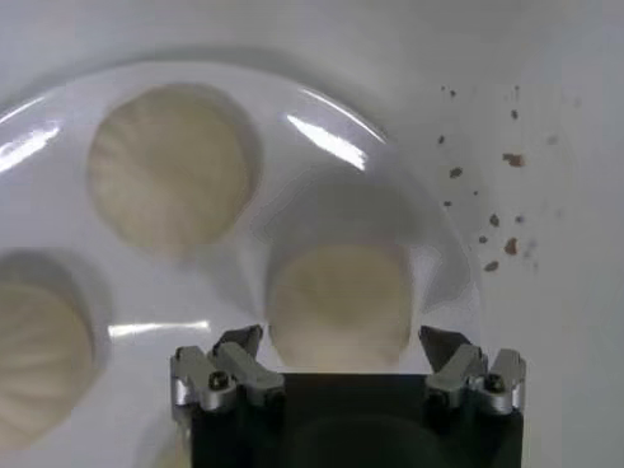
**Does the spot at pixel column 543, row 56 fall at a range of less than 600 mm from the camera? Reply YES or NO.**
YES

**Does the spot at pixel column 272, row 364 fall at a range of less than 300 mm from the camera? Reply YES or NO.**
YES

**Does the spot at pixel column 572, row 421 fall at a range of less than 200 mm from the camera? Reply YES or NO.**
NO

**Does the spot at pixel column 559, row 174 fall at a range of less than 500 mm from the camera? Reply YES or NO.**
YES

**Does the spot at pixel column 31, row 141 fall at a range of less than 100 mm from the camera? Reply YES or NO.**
NO

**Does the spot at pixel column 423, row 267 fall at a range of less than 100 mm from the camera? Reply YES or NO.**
NO

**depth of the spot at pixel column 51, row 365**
228 mm

